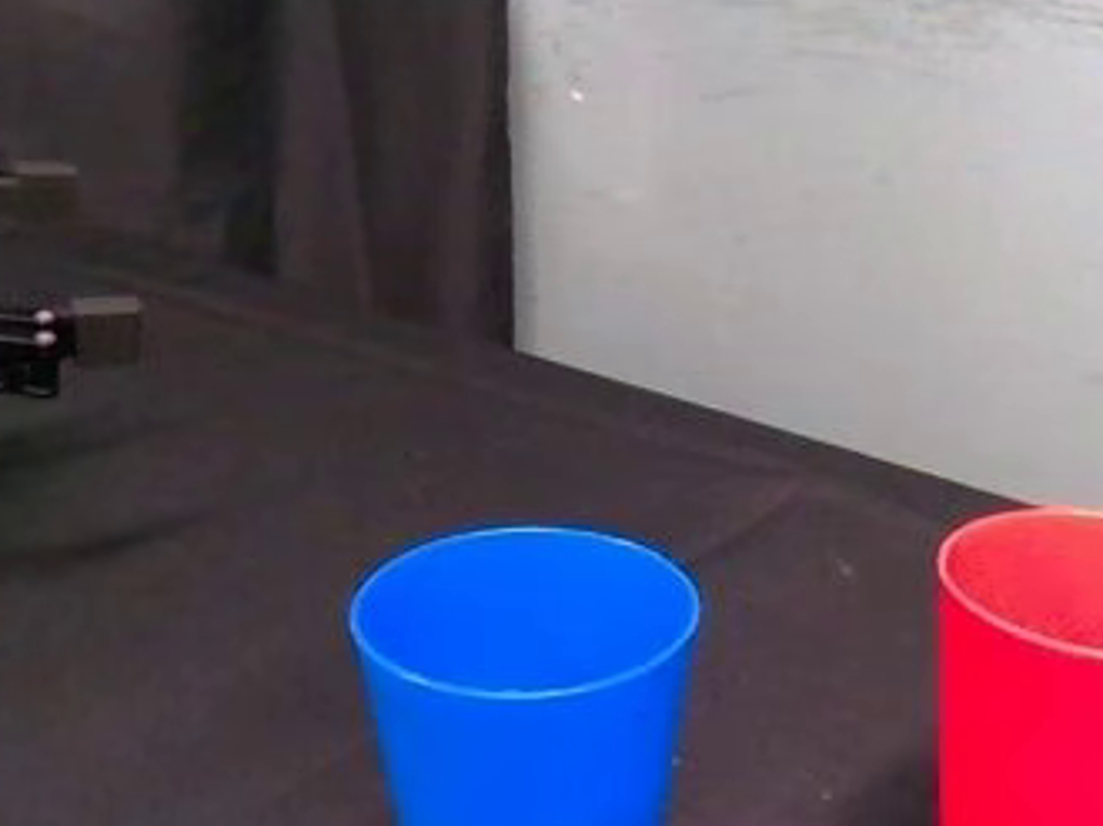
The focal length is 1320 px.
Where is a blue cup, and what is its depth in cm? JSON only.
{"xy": [523, 650], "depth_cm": 27.6}
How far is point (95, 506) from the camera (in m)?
0.464
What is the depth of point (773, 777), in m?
0.334
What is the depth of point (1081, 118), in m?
0.705
